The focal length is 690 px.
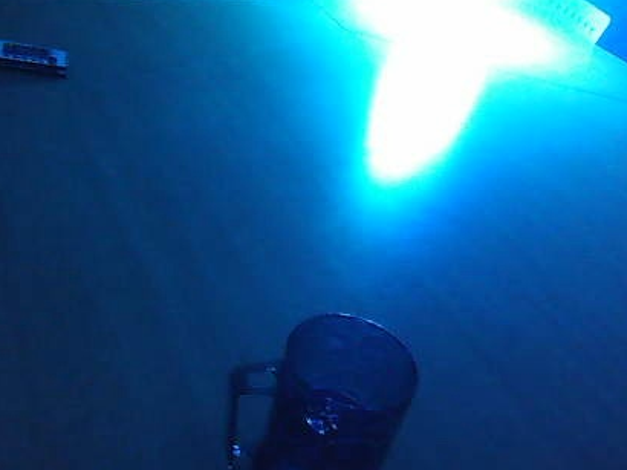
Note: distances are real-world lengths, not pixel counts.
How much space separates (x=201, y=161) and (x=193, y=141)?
42 mm

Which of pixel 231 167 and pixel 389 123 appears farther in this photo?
pixel 389 123

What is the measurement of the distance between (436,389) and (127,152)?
382mm

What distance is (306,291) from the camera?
576 millimetres

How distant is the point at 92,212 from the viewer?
0.595 m

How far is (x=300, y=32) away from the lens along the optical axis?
114.5 cm

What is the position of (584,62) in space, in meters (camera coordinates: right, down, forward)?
(0.551, -0.351, 1.422)

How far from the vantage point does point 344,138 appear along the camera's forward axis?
84.3cm

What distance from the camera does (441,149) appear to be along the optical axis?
886 millimetres

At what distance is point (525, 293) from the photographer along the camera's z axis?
654 mm

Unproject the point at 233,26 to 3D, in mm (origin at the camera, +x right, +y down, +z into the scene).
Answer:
(-126, -327, 1086)

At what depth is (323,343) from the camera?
415 mm

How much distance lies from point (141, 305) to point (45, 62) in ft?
1.367

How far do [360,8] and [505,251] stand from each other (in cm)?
79.7

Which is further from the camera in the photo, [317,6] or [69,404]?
[317,6]

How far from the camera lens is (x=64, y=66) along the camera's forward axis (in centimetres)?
79.9

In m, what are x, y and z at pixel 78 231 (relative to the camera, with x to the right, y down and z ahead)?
(-0.193, -0.003, 0.568)

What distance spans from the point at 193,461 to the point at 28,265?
210 mm

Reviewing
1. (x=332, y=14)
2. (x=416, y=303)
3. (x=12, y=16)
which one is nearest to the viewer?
(x=416, y=303)

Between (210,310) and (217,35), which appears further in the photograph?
(217,35)

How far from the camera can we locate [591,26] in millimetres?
1654

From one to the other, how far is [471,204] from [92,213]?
1.352 feet

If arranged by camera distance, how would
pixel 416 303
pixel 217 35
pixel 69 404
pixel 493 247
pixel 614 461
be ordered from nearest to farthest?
pixel 69 404
pixel 614 461
pixel 416 303
pixel 493 247
pixel 217 35
